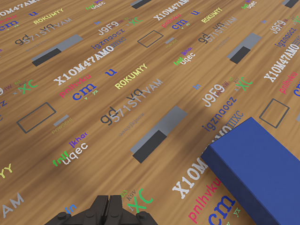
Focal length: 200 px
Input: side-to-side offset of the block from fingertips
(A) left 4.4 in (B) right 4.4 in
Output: (B)
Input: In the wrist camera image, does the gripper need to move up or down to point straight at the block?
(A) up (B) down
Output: (A)
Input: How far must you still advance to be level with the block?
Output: 0.3 in.
